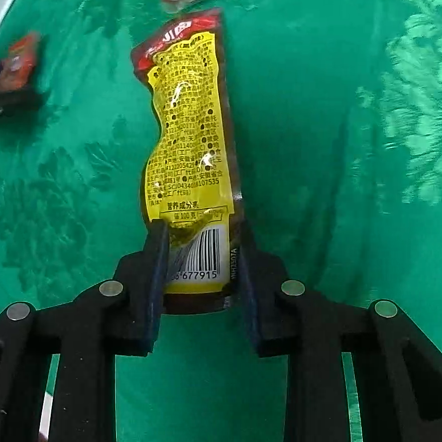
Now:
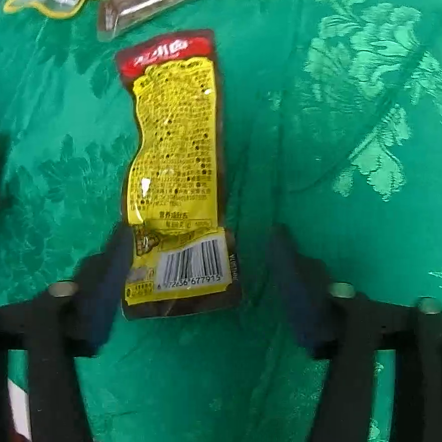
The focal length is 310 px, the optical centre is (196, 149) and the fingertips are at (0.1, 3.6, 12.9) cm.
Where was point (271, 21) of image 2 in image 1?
[355, 12]
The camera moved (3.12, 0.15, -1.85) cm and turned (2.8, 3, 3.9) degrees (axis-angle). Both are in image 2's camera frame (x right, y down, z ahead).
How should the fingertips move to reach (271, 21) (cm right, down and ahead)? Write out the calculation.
In image 1: (355, 12)
Lens distortion: too large to triangulate
Estimated depth ≈ 16.4 cm
Right of the camera ≈ 4.3 cm
Down from the camera ≈ -7.4 cm
Offset = (right, down, depth) - fingertips = (4.3, -7.4, 16.4) - (0.1, 3.6, 12.9) = (4.2, -11.0, 3.5) cm
Between the fingers? no
